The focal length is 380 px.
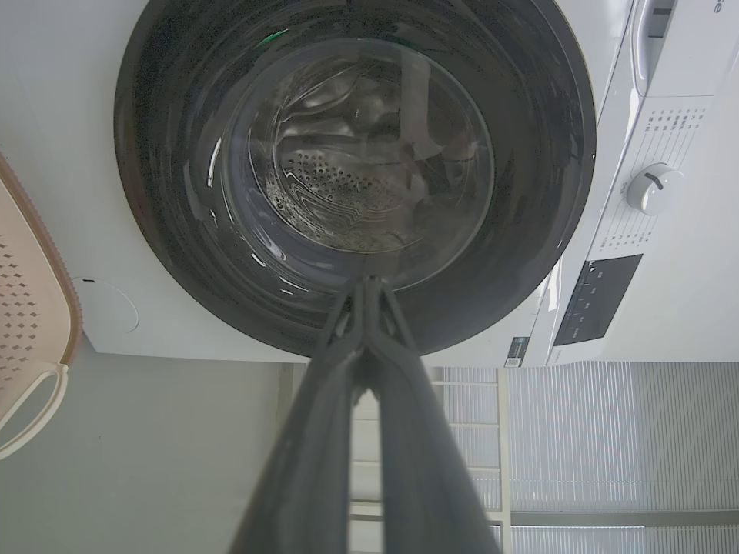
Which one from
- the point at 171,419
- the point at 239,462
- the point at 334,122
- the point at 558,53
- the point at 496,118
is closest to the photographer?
the point at 558,53

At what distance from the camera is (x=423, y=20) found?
1.056ft

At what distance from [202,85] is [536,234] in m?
0.376

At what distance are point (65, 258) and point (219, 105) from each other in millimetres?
340

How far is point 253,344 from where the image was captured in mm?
596

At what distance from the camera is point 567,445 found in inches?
82.78

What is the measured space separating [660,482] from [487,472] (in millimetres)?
944

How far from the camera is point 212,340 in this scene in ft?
1.966

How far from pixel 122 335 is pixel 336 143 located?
18.44 inches

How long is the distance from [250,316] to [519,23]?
44.0 cm

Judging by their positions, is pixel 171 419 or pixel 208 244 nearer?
pixel 208 244

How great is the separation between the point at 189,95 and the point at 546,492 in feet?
8.153

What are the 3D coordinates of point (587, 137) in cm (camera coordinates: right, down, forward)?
(20.7, -13.3, 35.1)

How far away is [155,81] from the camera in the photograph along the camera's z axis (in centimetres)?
34.7

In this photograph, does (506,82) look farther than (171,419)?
No

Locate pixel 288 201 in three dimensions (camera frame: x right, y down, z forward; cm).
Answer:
(-10.9, -10.0, 50.1)

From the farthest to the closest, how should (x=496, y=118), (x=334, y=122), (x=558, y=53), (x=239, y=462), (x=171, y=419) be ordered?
1. (x=239, y=462)
2. (x=171, y=419)
3. (x=334, y=122)
4. (x=496, y=118)
5. (x=558, y=53)

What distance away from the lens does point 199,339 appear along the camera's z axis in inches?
23.59

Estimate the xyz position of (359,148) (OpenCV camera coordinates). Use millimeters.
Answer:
(-13, -155, 452)

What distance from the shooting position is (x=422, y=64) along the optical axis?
1.213ft

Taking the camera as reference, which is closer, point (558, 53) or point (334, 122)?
point (558, 53)

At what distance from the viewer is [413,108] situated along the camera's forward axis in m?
0.409

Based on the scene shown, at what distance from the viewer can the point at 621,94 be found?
358 millimetres
